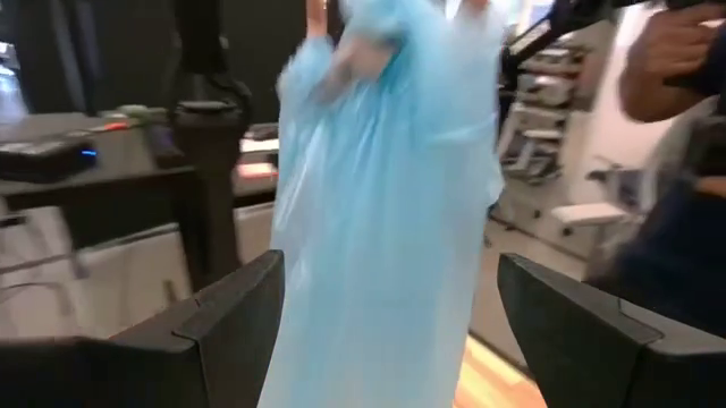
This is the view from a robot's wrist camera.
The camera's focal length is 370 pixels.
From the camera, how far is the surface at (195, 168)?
around 45.5cm
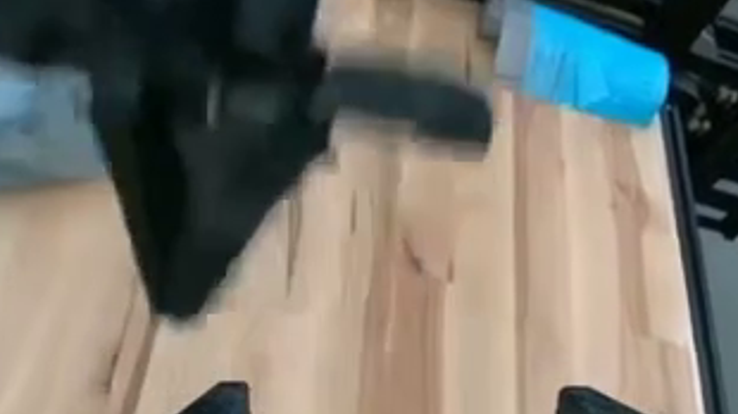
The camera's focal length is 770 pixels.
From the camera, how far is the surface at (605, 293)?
around 55.2cm
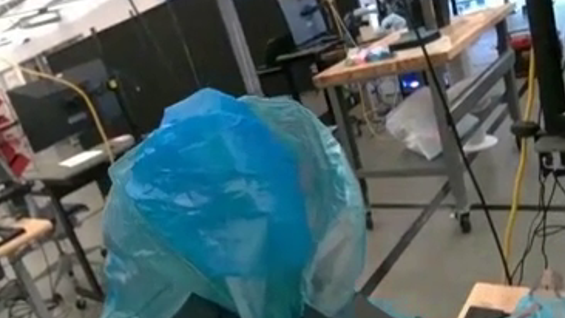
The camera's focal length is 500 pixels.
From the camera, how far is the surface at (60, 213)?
around 288.7cm
